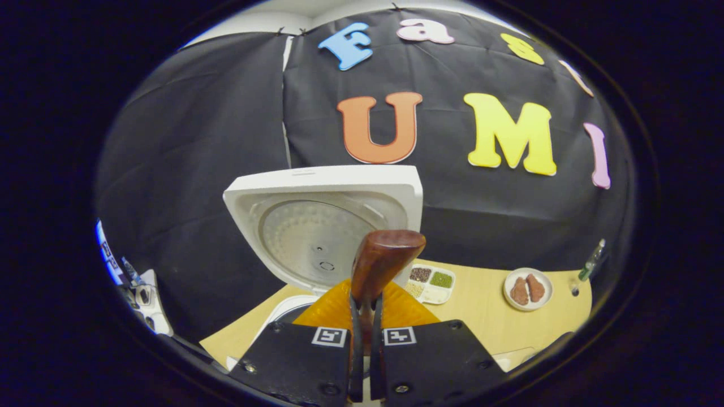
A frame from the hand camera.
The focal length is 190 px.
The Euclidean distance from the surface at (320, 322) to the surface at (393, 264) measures 0.05 meters.
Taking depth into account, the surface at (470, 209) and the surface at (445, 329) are 0.60 meters apart.
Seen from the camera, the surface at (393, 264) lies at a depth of 0.08 meters.
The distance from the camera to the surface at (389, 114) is 0.57 meters.
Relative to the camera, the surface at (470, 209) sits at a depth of 0.55 meters.
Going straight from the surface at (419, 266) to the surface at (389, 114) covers 0.60 meters.
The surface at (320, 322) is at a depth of 0.08 meters.
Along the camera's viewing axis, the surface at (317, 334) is 0.06 meters out.
